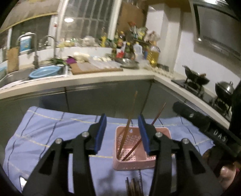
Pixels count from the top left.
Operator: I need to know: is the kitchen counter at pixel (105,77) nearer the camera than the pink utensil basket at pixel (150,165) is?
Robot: no
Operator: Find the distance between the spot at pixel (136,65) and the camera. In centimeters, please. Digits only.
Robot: 89.0
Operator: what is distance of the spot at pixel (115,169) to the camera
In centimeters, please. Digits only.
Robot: 21.7
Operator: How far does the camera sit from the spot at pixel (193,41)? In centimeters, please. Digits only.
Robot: 77.0
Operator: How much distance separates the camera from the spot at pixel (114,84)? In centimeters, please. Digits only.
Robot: 64.3
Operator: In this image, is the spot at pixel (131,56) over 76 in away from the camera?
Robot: no
